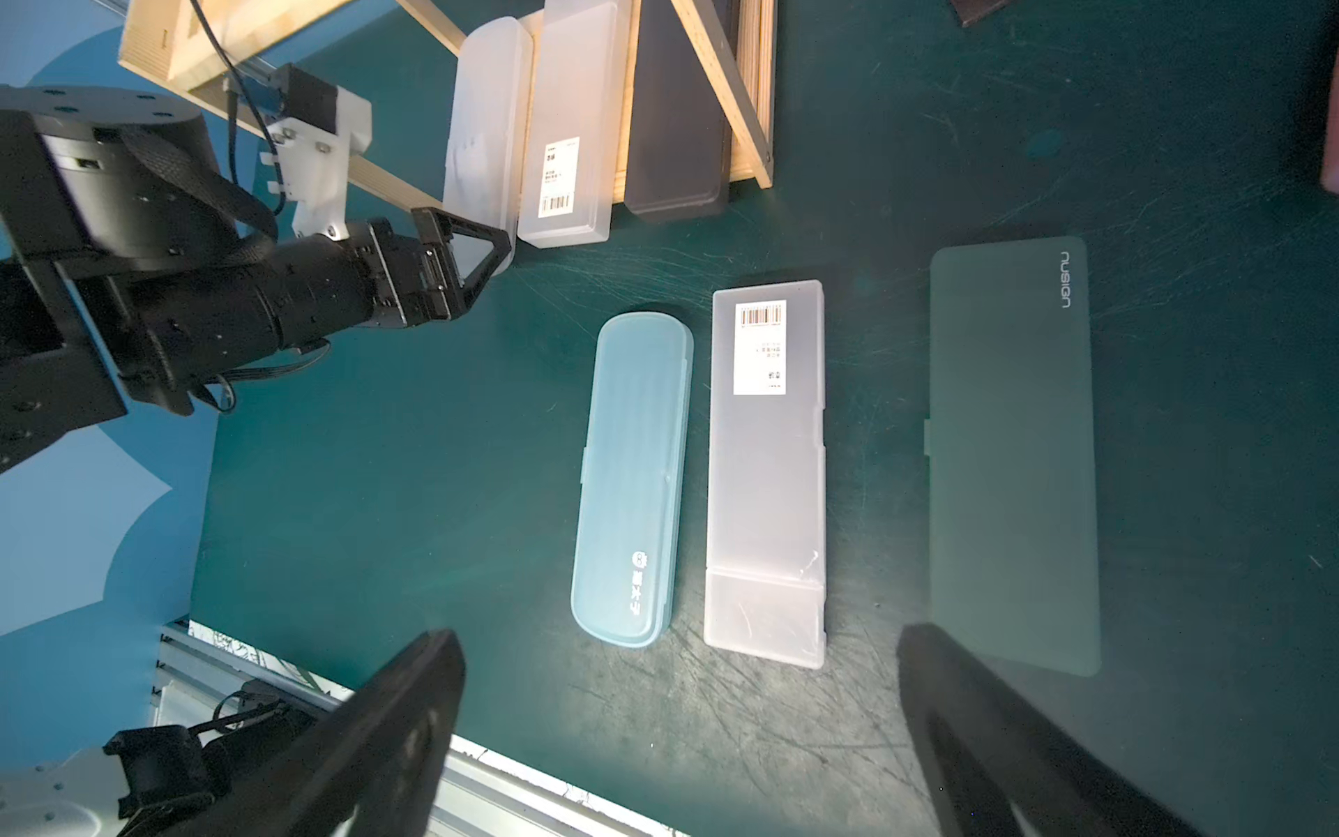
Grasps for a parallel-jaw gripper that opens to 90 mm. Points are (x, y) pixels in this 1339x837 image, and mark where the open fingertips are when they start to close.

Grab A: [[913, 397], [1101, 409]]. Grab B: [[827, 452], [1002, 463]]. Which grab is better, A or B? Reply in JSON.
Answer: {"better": "A", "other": "finger_hits_object"}

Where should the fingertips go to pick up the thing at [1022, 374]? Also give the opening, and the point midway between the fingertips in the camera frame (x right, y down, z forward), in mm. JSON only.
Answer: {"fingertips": [[906, 441], [1106, 448]], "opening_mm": 90, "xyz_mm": [179, 24, 254]}

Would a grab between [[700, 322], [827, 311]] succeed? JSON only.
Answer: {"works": false, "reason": "off_balance"}

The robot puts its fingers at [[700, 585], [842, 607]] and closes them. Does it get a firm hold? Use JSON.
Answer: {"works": false, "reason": "off_balance"}

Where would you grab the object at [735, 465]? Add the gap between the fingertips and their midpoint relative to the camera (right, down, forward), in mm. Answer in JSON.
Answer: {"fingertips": [[703, 460], [842, 465]], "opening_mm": 90, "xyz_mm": [65, 40, 304]}

